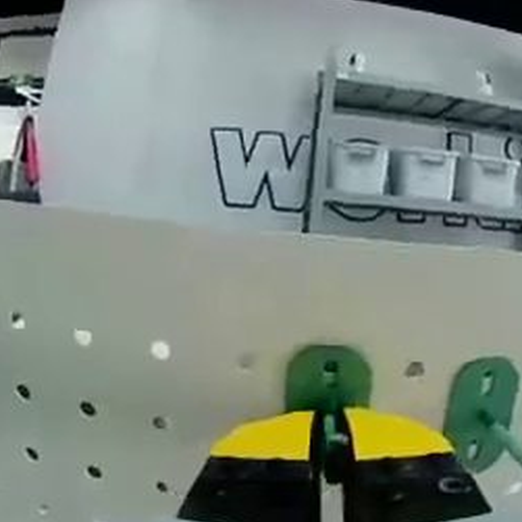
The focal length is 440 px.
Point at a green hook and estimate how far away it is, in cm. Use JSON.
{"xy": [327, 377], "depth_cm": 12.3}
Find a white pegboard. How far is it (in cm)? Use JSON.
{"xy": [19, 362], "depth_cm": 11.5}
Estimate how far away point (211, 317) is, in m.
0.121
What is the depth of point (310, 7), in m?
2.578
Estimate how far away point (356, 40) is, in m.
2.607
